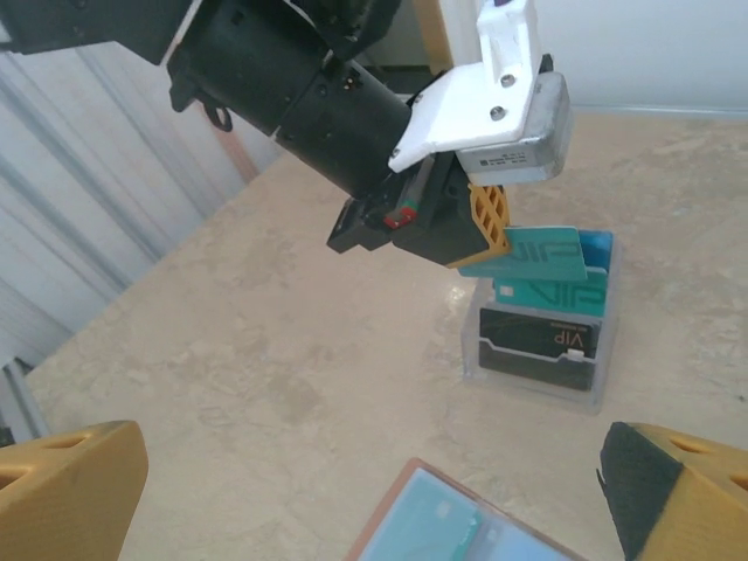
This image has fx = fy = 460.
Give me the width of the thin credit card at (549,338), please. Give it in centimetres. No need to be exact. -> 3
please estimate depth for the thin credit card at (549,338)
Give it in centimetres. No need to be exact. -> 35
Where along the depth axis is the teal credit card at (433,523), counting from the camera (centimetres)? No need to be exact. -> 32
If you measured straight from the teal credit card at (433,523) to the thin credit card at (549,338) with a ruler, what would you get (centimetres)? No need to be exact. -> 16
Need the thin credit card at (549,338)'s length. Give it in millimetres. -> 88
